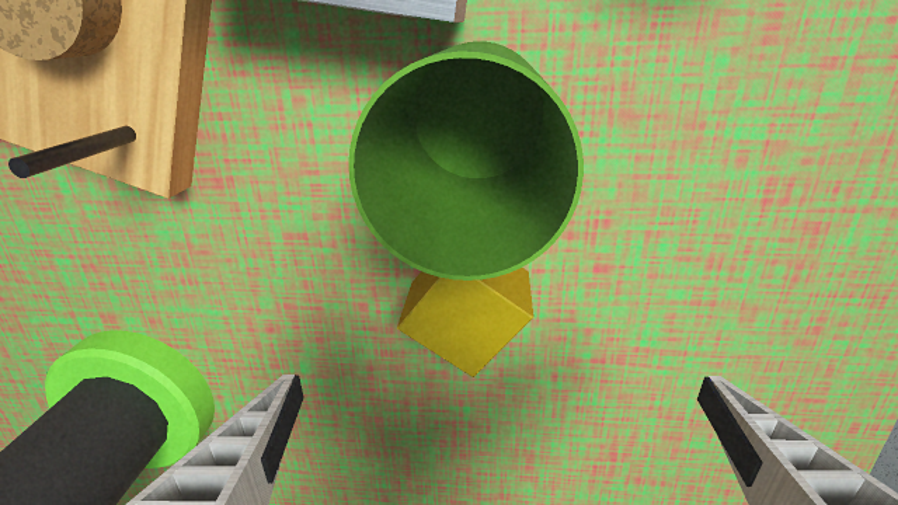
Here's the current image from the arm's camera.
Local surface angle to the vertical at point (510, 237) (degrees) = 1
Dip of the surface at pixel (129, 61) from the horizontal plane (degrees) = 0
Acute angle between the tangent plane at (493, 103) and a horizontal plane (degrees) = 0
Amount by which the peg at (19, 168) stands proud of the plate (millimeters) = 51
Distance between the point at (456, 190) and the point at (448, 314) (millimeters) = 51
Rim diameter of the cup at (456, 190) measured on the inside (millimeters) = 57
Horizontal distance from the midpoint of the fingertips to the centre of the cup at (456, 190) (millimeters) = 44
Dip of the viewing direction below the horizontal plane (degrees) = 64
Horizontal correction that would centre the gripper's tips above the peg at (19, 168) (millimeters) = 160
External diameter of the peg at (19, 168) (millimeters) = 7
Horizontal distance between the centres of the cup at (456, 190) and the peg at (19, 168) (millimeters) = 146
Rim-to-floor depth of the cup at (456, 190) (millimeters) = 87
